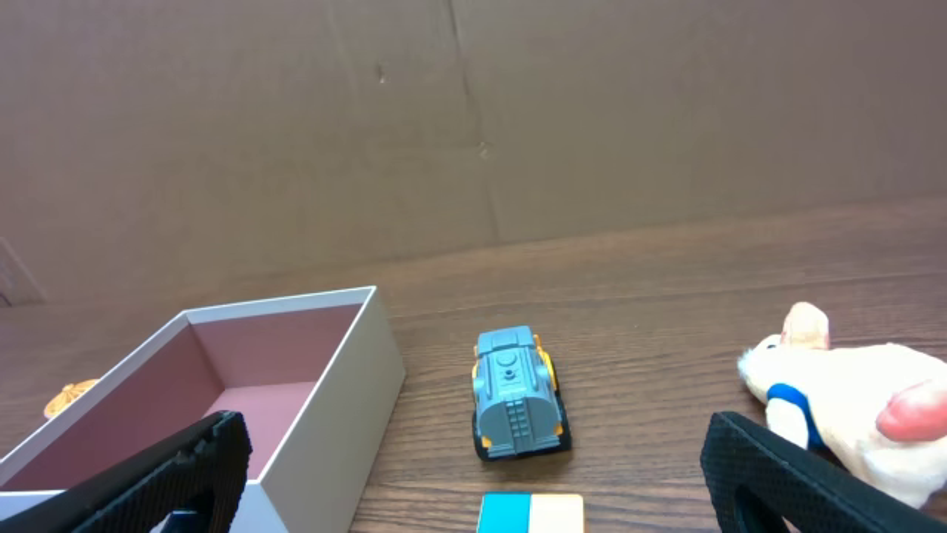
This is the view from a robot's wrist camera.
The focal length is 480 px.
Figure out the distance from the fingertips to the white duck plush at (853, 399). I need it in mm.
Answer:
Distance is 246 millimeters.
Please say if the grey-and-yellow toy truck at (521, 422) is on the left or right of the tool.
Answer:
The grey-and-yellow toy truck at (521, 422)? right.
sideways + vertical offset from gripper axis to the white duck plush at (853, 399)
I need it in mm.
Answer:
Aligning the claw with the white duck plush at (853, 399) in the gripper's frame takes 194 millimeters right and 91 millimeters down.
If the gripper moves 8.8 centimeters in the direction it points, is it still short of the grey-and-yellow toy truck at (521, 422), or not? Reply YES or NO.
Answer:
YES
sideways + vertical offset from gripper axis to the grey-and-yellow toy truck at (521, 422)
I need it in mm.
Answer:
Move the gripper 30 millimeters right and 135 millimeters down.
